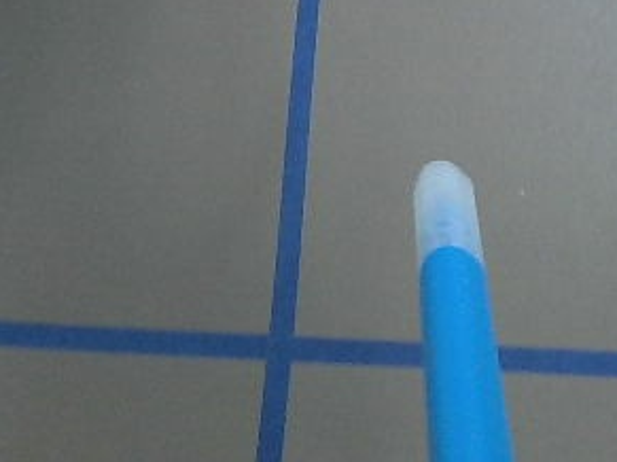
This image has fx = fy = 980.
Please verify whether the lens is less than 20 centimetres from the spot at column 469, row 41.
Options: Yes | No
No
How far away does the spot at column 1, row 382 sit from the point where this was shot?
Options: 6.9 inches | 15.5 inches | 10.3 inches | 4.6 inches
15.5 inches
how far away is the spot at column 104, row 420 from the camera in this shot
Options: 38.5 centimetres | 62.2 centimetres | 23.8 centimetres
38.5 centimetres
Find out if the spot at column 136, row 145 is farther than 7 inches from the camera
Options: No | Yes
Yes
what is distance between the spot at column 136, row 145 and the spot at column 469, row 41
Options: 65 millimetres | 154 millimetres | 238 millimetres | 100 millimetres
154 millimetres
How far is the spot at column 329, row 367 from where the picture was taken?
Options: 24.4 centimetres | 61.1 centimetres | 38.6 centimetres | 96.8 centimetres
38.6 centimetres
